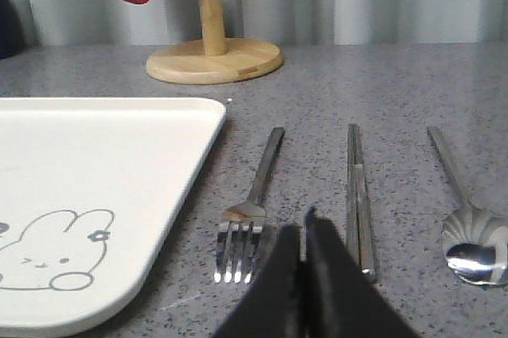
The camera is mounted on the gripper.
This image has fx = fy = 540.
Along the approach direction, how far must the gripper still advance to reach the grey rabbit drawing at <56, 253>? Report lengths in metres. 0.141 metres
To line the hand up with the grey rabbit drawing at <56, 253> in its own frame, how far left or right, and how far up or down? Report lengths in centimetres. left by 13.0 centimetres; down by 9.7 centimetres
